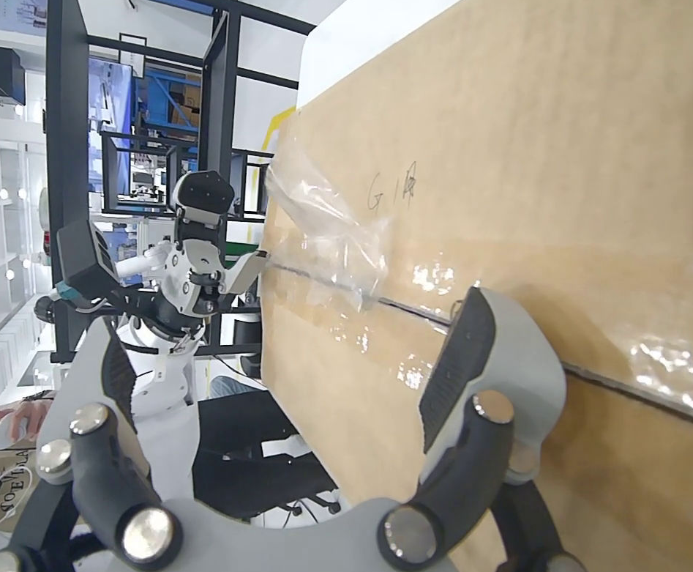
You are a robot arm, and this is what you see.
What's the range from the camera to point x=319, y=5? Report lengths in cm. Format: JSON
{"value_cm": 194.8}
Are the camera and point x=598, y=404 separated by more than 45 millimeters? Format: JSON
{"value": true}
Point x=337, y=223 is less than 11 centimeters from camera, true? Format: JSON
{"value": false}
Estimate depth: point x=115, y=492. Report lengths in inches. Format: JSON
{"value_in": 2.4}
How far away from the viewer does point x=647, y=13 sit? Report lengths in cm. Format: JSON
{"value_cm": 8.4}
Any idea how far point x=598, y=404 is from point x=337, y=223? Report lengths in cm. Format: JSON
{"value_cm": 14.7}
